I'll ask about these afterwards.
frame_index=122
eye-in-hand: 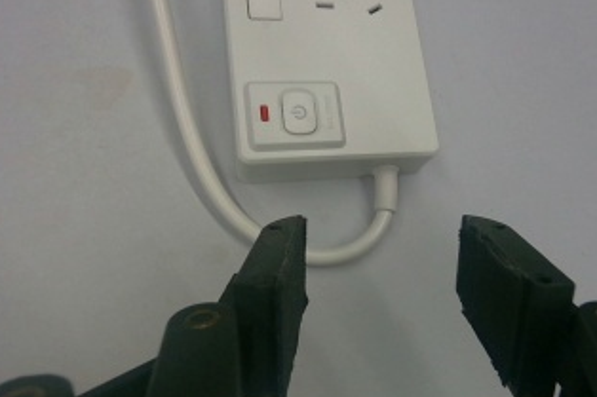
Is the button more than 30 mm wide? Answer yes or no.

no

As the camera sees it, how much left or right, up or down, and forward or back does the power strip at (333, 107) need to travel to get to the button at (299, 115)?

left by 13 mm, down by 4 mm and back by 5 mm

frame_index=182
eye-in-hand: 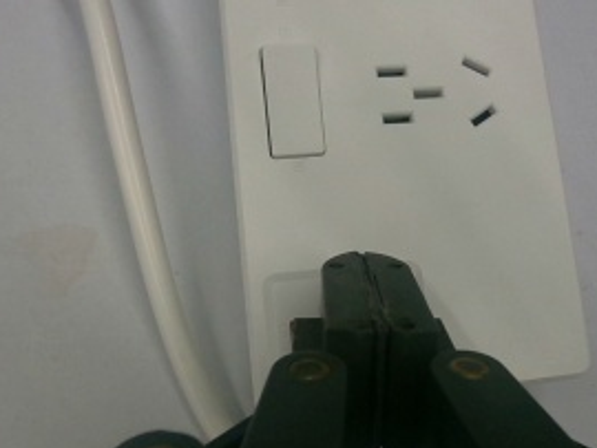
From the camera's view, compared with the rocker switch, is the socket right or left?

right

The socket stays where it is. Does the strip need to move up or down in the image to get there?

up

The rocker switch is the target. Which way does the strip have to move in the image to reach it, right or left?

left

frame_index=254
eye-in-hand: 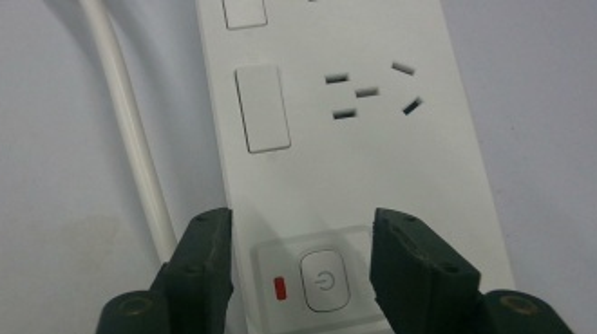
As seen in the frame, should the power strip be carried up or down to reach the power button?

down

